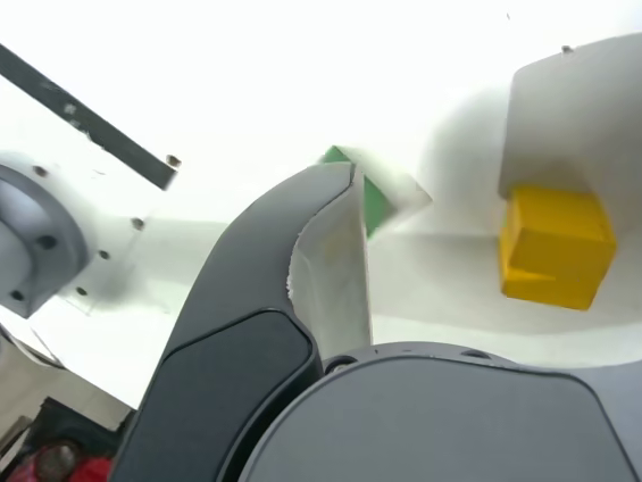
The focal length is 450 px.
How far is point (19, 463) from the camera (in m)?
1.343
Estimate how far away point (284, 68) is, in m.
0.211
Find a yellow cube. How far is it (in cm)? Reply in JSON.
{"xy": [557, 237], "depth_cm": 18.2}
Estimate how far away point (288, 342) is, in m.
0.069
